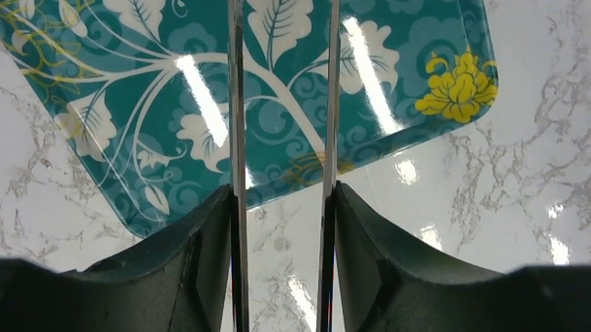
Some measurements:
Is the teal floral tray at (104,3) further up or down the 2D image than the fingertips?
up
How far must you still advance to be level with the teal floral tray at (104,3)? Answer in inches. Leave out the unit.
4.9
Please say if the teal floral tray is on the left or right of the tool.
left
